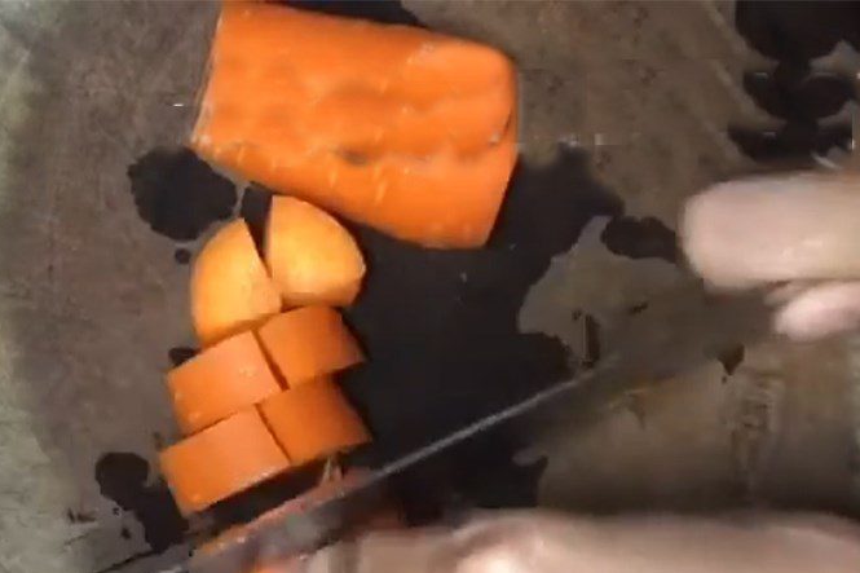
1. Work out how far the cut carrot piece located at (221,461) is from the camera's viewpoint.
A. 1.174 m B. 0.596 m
B. 0.596 m
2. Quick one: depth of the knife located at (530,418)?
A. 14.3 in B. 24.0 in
B. 24.0 in
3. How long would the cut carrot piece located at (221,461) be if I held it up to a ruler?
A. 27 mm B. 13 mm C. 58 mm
A. 27 mm
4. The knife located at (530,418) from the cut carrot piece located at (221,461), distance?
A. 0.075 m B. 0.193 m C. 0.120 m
A. 0.075 m
